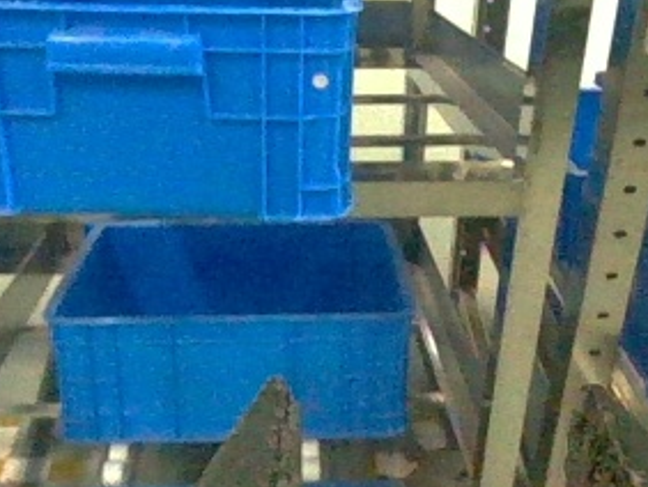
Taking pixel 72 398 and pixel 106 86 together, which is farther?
pixel 72 398

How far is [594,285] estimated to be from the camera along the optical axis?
909mm

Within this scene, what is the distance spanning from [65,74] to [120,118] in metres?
0.05

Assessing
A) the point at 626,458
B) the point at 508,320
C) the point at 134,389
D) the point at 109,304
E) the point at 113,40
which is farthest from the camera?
the point at 109,304

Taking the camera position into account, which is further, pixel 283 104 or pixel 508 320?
pixel 508 320

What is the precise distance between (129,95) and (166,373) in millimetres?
507

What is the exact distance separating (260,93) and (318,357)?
491mm

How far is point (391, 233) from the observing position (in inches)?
50.61

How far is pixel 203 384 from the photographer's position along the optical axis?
3.555 ft

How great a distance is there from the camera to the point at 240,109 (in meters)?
0.65

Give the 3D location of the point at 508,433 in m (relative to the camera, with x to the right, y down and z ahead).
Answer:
(0.191, 0.198, 0.966)

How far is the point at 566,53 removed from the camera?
743 millimetres

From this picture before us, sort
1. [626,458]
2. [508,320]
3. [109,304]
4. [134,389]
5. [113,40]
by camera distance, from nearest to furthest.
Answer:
[626,458] → [113,40] → [508,320] → [134,389] → [109,304]

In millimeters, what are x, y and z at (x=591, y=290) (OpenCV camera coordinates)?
(264, 47, 911)

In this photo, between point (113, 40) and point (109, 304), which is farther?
point (109, 304)

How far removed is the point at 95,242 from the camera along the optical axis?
1.26 metres

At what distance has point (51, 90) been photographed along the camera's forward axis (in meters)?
0.64

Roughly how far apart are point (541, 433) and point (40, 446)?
0.80m

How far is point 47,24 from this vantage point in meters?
0.61

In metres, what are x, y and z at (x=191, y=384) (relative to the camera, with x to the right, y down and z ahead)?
(-0.155, 0.164, 1.083)

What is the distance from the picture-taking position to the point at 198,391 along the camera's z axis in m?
1.09

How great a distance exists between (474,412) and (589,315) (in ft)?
1.03

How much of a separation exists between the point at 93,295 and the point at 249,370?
0.882 ft
